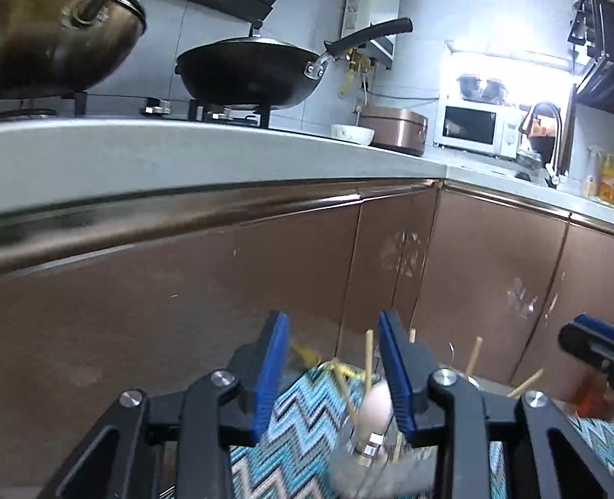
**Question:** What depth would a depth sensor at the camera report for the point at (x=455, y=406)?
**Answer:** It's about 0.066 meters away.

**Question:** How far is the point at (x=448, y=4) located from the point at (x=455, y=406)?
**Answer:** They're about 1.885 meters apart.

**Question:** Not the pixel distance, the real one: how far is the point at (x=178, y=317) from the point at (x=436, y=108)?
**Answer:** Close to 1.564 meters.

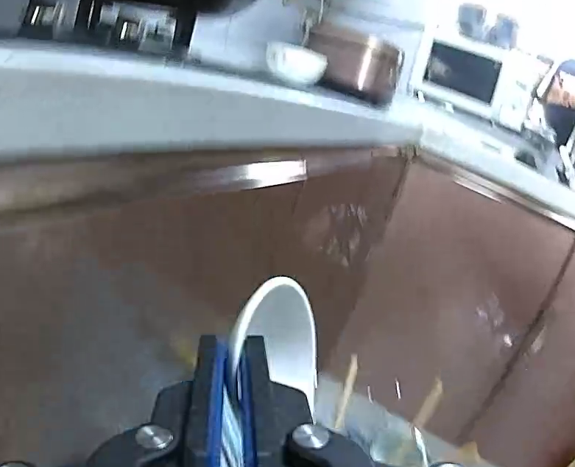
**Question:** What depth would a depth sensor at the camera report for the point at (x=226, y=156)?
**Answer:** It's about 0.342 meters away.

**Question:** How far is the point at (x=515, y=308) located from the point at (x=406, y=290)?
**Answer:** They're about 0.284 meters apart.

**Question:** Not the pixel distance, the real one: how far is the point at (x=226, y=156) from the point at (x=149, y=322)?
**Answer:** Close to 0.146 meters.

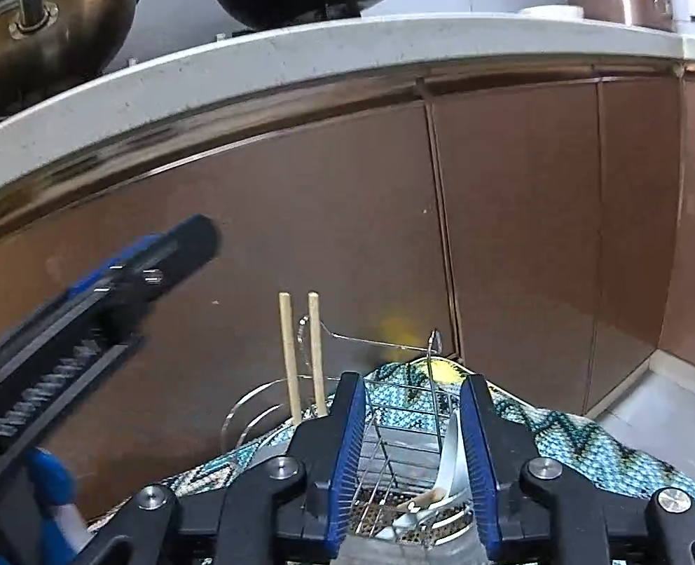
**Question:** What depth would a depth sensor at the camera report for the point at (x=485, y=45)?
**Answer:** It's about 0.373 meters away.

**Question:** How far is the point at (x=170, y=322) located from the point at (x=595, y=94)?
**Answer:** They're about 0.577 meters apart.

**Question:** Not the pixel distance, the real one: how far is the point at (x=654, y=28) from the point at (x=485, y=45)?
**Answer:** Close to 0.920 meters.

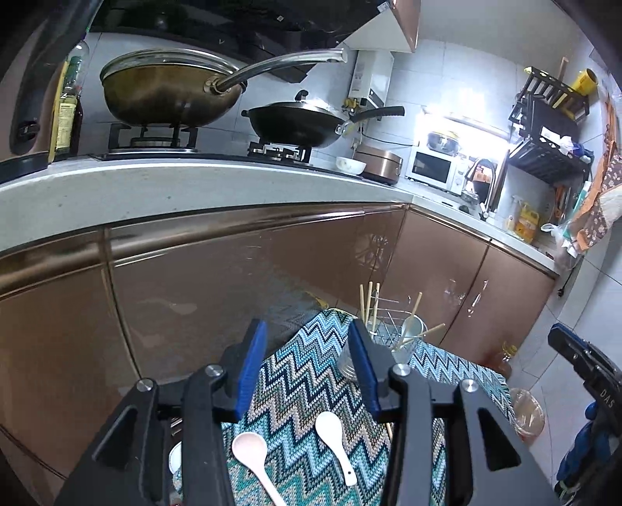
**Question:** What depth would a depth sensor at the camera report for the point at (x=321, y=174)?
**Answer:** It's about 0.402 meters away.

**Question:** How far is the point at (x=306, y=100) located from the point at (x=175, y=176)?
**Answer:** They're about 1.133 meters apart.

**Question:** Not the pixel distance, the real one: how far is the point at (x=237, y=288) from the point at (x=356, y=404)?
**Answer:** Close to 0.296 meters.

